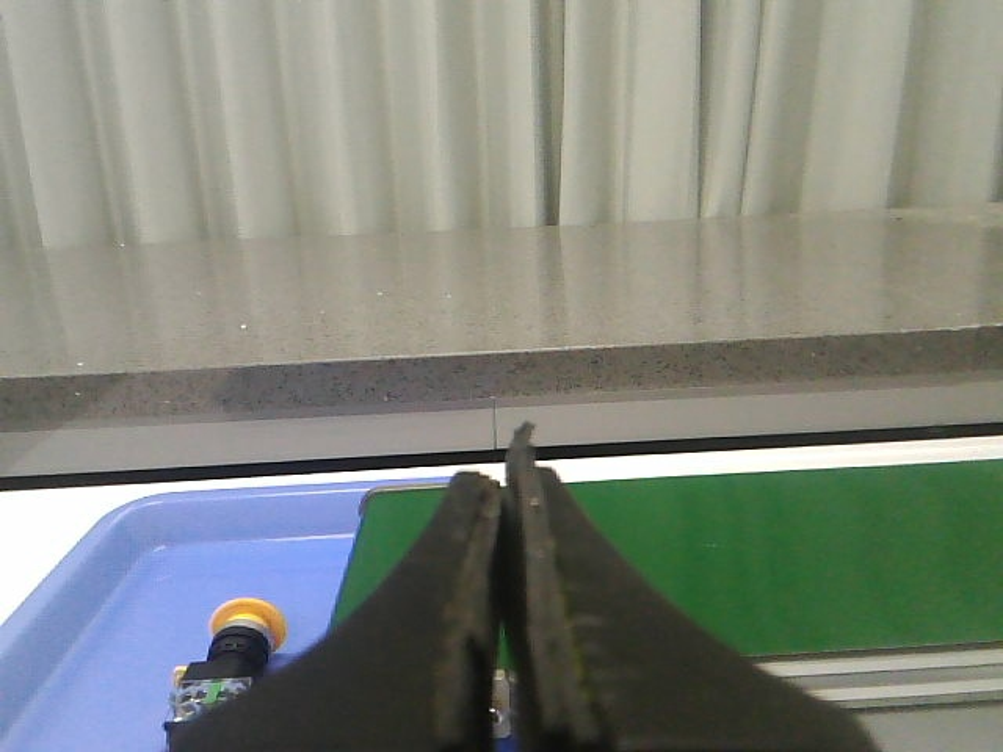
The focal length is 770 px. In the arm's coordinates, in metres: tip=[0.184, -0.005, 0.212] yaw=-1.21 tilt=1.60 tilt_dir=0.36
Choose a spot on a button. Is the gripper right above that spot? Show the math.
Button: pixel (232, 649)
Spot straight below the gripper: below the image
Error right in the image ≈ -0.131 m
Error up in the image ≈ 0.214 m
Image right, in the arm's axes = (cos(yaw), sin(yaw)) = (cos(-1.21), sin(-1.21)) = (0.353, -0.936)
Image up, in the arm's axes = (-sin(yaw), cos(yaw)) = (0.936, 0.353)
Move = error right × image right + error up × image up = -0.131 × (0.353, -0.936) + 0.214 × (0.936, 0.353) = (0.154, 0.198) m
New position = tip + move = (0.184, -0.005) + (0.154, 0.198) = (0.338, 0.193) m
Distance to move = √(0.154² + 0.198²) = 0.251 m
Lined up (within 0.02 m)? 0.251 ≥ 0.02, so no
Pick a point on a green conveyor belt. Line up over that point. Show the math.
Green conveyor belt: pixel (784, 549)
Spot straight below the gripper: below the image
Error right in the image ≈ 0.138 m
Error up in the image ≈ 0.222 m
Image right, in the arm's axes = (cos(yaw), sin(yaw)) = (cos(-1.21), sin(-1.21)) = (0.353, -0.936)
Image up, in the arm's axes = (-sin(yaw), cos(yaw)) = (0.936, 0.353)
Move = error right × image right + error up × image up = 0.138 × (0.353, -0.936) + 0.222 × (0.936, 0.353) = (0.257, -0.051) m
New position = tip + move = (0.184, -0.005) + (0.257, -0.051) = (0.441, -0.056) m
Distance to move = √(0.257² + (-0.051)²) = 0.262 m
Lined up to begin with (within 0.02 m)? 0.262 ≥ 0.02, so no
